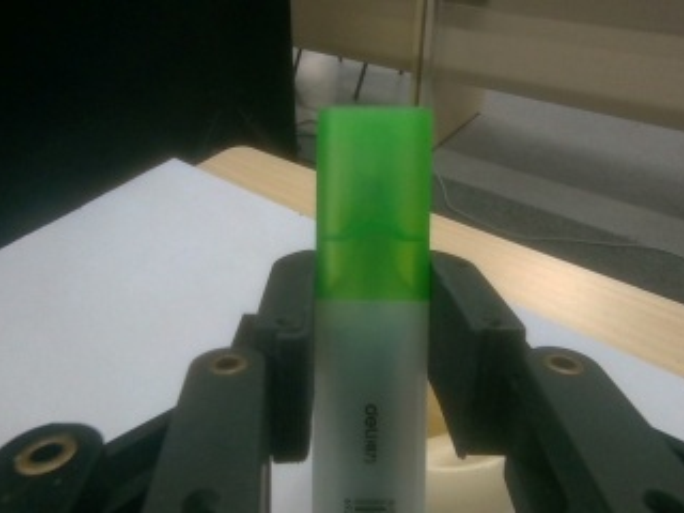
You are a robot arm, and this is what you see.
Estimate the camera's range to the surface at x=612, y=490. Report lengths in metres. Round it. 0.05 metres
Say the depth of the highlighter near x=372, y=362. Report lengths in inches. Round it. 3 inches
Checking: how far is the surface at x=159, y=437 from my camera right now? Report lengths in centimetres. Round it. 6 centimetres
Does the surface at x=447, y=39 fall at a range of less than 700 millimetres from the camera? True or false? False
